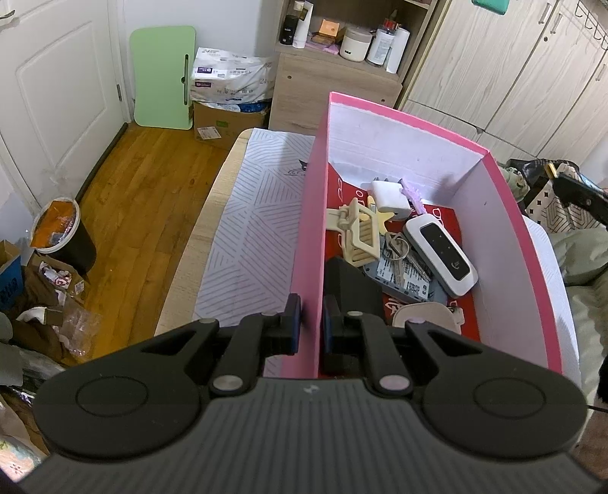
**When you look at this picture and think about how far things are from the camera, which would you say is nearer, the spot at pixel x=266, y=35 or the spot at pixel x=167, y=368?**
spot at pixel x=167, y=368

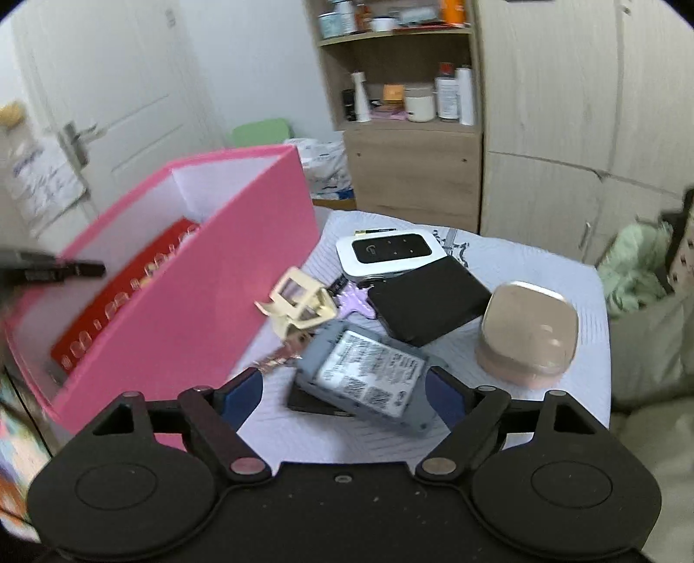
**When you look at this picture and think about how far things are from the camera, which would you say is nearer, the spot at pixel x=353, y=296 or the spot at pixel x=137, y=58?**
spot at pixel x=353, y=296

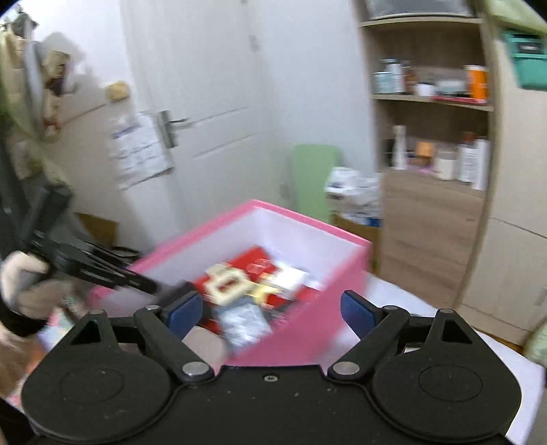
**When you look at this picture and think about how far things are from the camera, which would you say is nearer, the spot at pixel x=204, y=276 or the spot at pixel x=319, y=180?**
spot at pixel x=204, y=276

